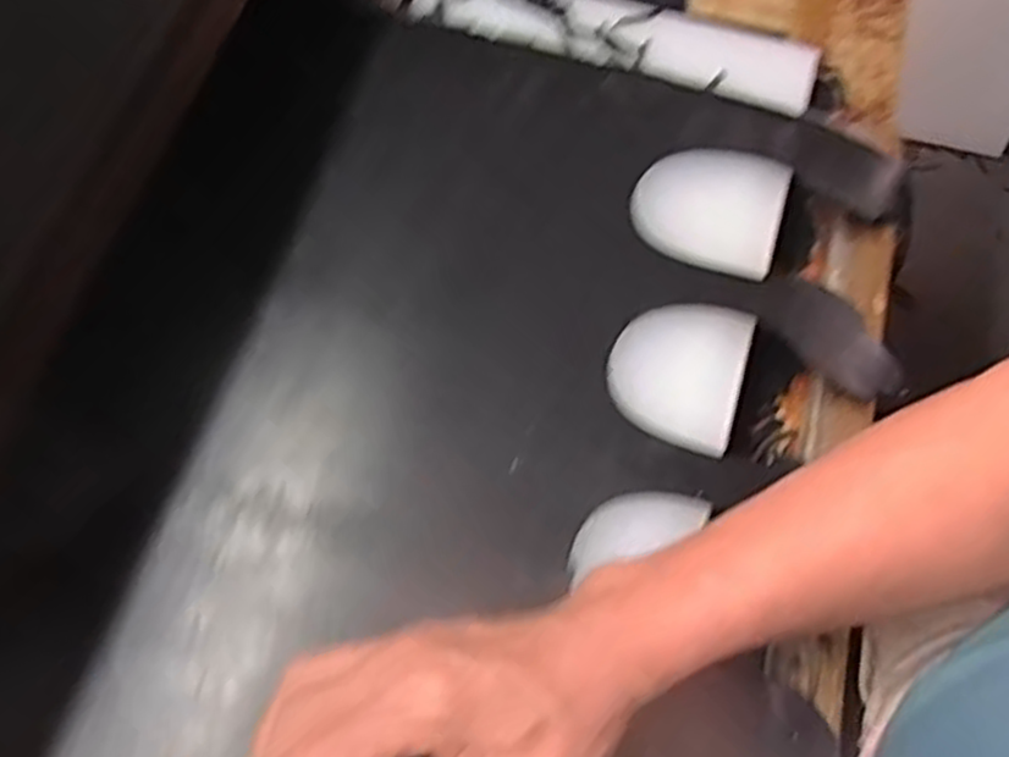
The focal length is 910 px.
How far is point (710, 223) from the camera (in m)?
0.497
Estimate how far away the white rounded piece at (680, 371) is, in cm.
45.8
